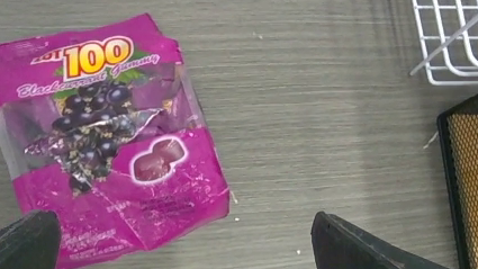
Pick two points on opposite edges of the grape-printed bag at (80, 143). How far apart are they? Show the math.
True size: about 12.2 cm
Edges: (9, 167), (198, 106)
Apparent size = sqrt((198 - 9)^2 + (167 - 106)^2) = 199 px
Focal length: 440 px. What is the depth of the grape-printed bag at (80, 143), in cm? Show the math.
Distance from the camera = focal length * true size / apparent size = 440 * 12.2 / 199 = 27.0 cm
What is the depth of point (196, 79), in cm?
37.1
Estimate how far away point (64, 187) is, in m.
0.266
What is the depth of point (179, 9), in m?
0.383
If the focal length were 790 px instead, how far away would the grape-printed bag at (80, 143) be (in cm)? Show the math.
Distance from the camera = focal length * true size / apparent size = 790 * 12.2 / 199 = 48.4 cm
